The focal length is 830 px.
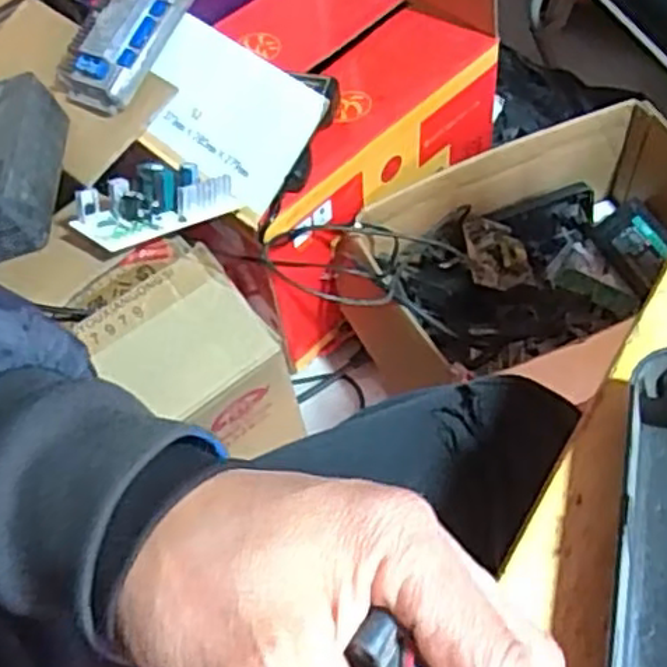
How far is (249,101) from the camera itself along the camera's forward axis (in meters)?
0.82

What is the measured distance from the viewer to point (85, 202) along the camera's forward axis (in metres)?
0.76

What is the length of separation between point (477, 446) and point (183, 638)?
28.7 centimetres

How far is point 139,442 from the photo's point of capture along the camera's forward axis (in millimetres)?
255

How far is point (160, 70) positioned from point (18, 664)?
63.0cm

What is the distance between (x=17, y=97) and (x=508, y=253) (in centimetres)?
56.5

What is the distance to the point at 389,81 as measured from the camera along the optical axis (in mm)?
899

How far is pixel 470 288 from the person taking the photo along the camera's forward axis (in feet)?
3.14

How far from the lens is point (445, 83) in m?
0.89

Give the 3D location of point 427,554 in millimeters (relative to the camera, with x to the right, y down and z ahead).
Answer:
(25, 58, 226)

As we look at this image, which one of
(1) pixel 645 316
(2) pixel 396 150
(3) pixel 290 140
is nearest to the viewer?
(1) pixel 645 316

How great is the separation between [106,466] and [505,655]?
0.12 metres

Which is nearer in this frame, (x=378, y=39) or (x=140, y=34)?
(x=140, y=34)

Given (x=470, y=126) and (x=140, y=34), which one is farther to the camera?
(x=470, y=126)

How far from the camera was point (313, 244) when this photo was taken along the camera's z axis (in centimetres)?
89.0

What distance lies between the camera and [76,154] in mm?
870

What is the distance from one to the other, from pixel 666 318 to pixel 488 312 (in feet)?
1.92

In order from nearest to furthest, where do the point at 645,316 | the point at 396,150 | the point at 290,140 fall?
the point at 645,316 < the point at 290,140 < the point at 396,150

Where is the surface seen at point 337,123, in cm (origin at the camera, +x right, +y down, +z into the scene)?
(0.5, -23.1, 89.3)

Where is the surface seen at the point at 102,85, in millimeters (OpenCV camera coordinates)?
(-237, -256, 846)

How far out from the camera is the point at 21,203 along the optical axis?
0.75 m

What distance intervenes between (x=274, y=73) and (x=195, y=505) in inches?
25.63
